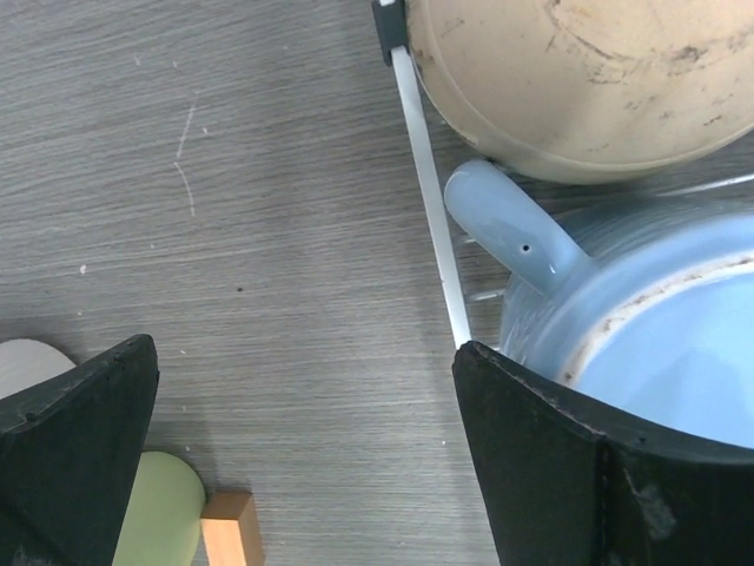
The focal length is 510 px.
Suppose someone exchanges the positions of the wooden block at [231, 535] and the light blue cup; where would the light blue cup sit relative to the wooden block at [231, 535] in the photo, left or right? Left.
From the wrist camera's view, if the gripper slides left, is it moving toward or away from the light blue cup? Away from.
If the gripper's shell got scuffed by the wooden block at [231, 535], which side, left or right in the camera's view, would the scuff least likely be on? Right.
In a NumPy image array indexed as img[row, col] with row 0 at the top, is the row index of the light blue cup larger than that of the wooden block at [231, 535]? No.
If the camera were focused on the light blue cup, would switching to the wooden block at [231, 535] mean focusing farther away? Yes.
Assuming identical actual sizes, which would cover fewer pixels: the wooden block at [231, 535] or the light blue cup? The wooden block.
